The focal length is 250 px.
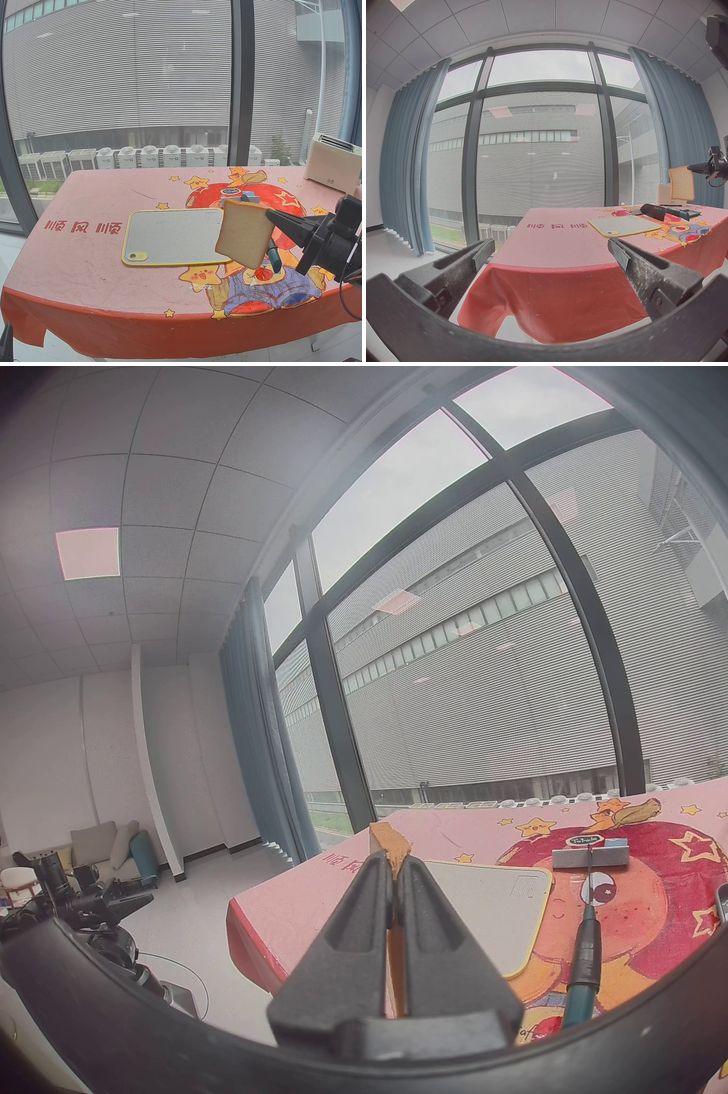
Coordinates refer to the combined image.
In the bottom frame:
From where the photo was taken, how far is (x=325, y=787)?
6.416ft

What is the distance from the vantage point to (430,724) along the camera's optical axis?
117.4 centimetres

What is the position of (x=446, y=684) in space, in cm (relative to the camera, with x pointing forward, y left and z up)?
(107.2, -37.1, 20.8)

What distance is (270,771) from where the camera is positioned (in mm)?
2069

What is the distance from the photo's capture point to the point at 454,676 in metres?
1.03

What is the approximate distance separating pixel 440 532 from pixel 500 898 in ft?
4.48

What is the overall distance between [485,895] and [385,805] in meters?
1.26

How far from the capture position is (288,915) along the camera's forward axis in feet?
1.21

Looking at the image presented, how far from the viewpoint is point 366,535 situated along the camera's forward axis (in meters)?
1.30

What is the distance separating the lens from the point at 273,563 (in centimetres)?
206.8

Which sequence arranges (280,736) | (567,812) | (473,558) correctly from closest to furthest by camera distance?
(567,812) → (473,558) → (280,736)

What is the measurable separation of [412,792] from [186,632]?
10.605 feet

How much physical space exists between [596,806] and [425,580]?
1141mm

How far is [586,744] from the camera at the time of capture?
2.165 feet

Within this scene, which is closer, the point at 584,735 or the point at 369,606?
the point at 584,735

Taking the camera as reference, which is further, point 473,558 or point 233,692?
point 233,692

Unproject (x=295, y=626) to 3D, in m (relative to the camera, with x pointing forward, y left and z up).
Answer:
(1.953, 0.587, 0.856)

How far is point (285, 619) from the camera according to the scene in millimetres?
2069

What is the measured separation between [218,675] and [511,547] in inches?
146.92

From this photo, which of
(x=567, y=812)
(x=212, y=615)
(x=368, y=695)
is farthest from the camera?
(x=212, y=615)

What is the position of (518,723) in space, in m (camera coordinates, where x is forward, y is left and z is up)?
(0.851, -0.600, 0.025)

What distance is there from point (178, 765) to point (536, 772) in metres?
3.86

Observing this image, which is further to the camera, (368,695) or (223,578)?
(223,578)
